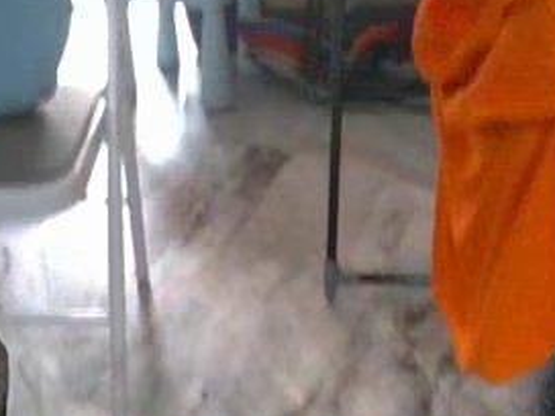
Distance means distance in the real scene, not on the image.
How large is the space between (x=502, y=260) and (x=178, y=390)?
0.59 m

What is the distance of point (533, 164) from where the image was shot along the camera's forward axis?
75.9 cm

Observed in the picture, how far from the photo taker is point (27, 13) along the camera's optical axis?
1003 mm

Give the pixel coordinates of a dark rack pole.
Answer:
(339, 49)

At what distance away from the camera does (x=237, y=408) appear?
46.27 inches

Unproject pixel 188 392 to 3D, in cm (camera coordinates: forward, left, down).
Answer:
(120.1, 13.1, 27.3)

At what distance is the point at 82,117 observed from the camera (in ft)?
3.46

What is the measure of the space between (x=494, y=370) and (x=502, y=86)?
28.5 centimetres

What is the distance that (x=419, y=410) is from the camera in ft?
3.91

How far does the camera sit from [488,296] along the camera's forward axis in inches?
31.86

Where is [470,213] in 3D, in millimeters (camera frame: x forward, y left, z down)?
(803, -181, 7)

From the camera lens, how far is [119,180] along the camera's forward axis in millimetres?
1075

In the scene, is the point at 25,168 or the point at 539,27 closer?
the point at 539,27

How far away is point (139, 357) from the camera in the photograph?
126.4 cm

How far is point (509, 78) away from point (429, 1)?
0.13 metres

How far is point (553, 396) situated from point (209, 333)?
124.1 cm
